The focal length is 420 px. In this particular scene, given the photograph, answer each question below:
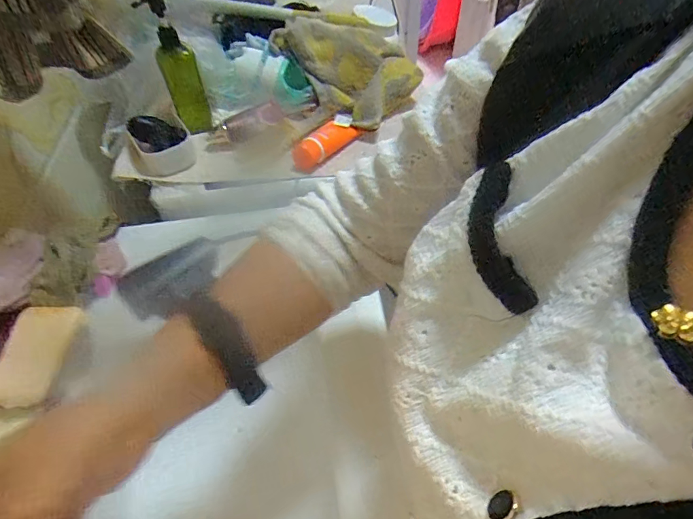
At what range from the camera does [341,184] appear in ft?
1.068

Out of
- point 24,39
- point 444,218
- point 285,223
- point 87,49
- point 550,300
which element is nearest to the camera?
point 550,300

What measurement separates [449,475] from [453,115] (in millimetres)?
189

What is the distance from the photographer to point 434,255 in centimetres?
20.9

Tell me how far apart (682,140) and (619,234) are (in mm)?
37

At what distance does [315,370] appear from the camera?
0.516m

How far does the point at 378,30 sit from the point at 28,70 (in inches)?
22.58

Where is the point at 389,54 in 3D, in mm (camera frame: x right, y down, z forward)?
(76, -365, 737)

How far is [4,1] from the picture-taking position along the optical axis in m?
0.388

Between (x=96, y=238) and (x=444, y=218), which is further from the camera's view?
(x=96, y=238)

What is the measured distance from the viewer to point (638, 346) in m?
0.144

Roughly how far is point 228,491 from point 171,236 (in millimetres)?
344

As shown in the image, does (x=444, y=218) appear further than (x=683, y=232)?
Yes

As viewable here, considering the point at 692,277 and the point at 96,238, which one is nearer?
the point at 692,277

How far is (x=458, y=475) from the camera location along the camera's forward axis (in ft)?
0.600

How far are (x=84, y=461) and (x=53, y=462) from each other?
14 mm

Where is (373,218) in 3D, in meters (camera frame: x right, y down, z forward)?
(0.020, -0.030, 0.299)

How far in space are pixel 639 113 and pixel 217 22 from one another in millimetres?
840

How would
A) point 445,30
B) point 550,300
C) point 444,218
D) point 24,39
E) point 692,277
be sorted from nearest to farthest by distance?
point 692,277
point 550,300
point 444,218
point 24,39
point 445,30

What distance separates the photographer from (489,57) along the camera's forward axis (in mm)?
228

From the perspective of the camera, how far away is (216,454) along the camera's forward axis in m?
0.501

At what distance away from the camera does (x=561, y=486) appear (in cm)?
15.1

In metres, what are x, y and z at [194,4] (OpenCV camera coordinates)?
(-0.294, -0.495, 0.805)
